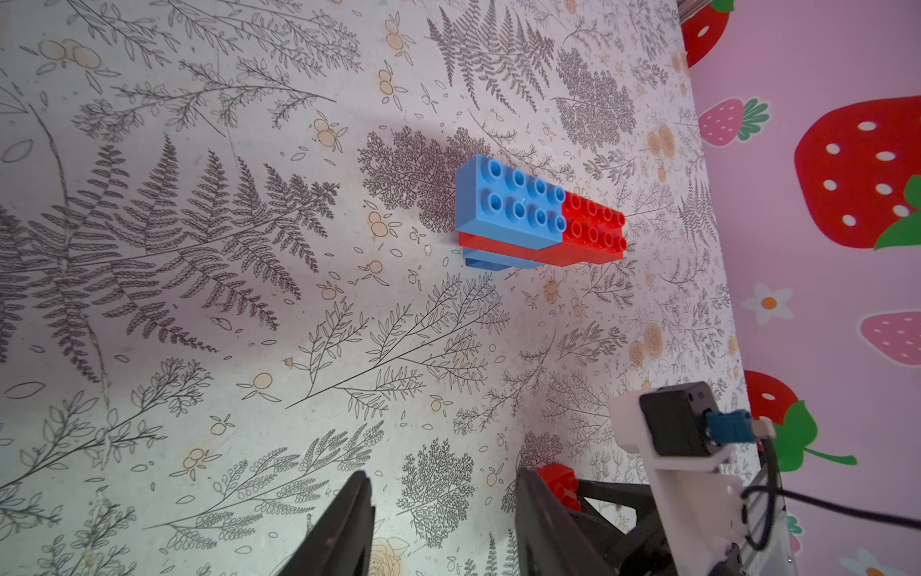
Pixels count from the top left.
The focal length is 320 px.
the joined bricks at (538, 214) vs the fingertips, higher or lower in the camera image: higher
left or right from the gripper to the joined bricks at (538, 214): right
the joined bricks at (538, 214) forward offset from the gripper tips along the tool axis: 11.8 centimetres
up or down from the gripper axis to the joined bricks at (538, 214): up
